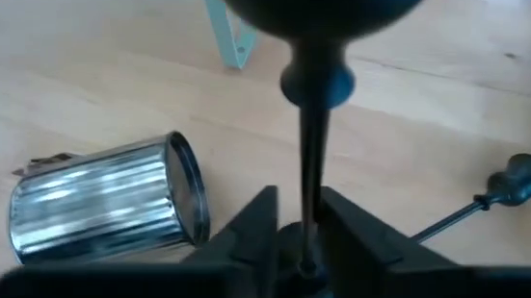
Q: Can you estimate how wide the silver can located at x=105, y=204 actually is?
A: 5.8 centimetres
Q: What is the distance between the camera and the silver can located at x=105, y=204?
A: 16.4 centimetres
